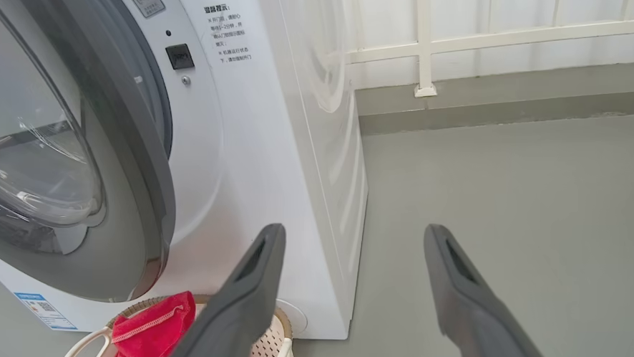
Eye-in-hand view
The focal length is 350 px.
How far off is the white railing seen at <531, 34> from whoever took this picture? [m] Roughly 1.045 m from the viewpoint.
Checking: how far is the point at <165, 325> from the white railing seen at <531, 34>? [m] 1.227 m or so.
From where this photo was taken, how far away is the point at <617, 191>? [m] Somewhere near 0.735 m.
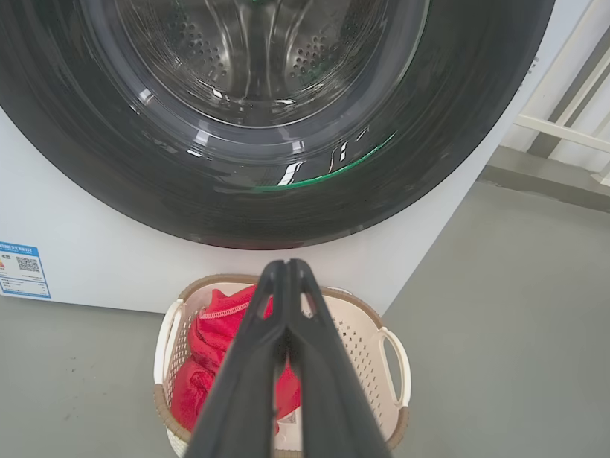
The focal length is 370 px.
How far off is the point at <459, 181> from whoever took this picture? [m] Roughly 0.447 m from the viewpoint.
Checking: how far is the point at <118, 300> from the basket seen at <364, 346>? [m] 0.382 m or so.
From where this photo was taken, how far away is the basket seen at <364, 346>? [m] Somewhere near 0.537 m.
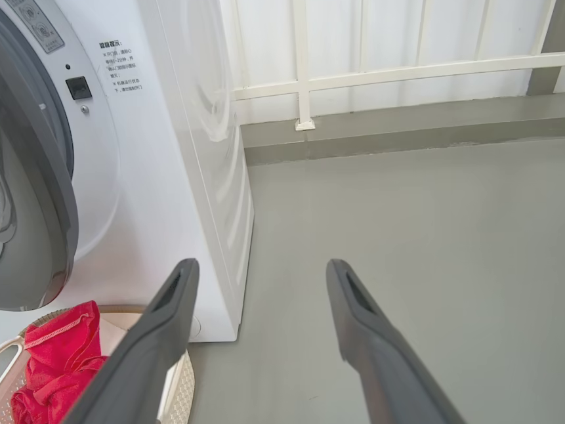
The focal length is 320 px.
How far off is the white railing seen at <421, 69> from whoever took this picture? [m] Roughly 1.181 m from the viewpoint.
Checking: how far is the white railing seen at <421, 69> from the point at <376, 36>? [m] 0.199 m or so.
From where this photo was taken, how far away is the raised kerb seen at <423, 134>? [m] Somewhere near 1.194 m.
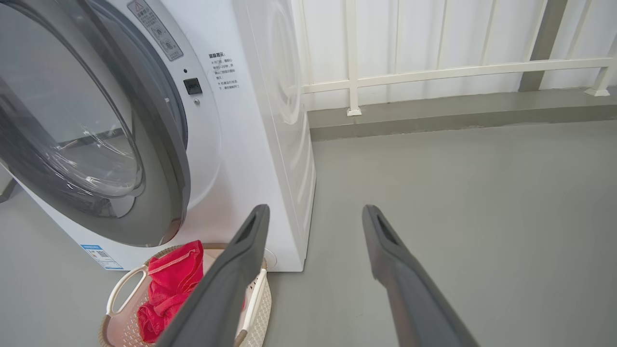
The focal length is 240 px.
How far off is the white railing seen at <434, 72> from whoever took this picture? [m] Roughly 1.038 m from the viewpoint.
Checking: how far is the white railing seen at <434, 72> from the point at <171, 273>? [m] 1.199 m or so.
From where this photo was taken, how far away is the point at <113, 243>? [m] Somewhere near 0.595 m.
